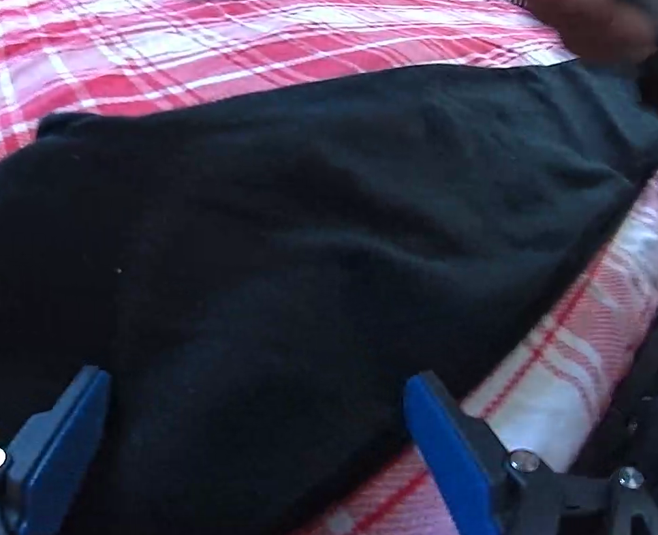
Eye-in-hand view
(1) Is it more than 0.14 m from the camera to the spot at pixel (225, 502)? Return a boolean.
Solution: False
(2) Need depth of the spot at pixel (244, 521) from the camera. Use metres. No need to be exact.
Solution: The camera is 0.09 m from the spot at pixel (244, 521).
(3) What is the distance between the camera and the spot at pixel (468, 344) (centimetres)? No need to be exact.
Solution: Looks like 14 cm.
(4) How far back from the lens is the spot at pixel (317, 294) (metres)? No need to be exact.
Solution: I'd say 0.13 m.
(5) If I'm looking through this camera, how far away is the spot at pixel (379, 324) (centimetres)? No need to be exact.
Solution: Its depth is about 13 cm.
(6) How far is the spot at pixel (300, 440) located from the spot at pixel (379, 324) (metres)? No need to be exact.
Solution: Straight line: 0.04 m.
